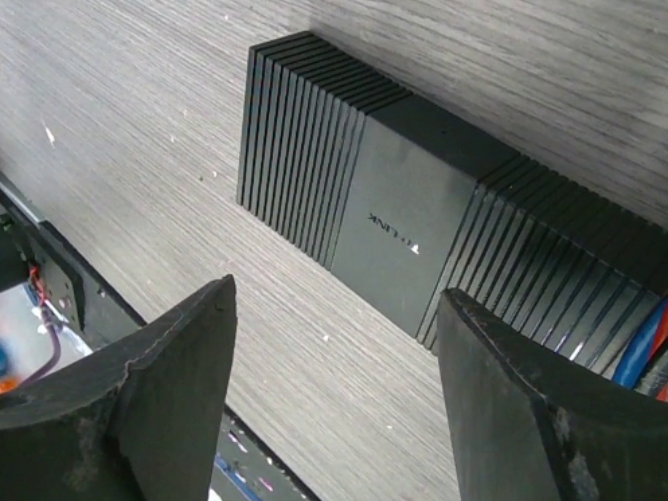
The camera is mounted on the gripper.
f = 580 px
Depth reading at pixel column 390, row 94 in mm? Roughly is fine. It's about 176 millimetres away.
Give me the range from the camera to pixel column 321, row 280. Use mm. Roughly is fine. 258 millimetres or so.
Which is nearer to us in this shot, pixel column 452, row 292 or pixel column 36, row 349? Pixel column 452, row 292, it seems.
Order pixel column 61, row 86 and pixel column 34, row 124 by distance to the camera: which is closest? Pixel column 61, row 86 is the nearer one.
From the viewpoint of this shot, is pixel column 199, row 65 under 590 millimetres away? yes
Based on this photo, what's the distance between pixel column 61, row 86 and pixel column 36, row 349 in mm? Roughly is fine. It comes to 447 millimetres.
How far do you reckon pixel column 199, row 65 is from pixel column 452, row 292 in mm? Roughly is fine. About 176 millimetres, straight-line.
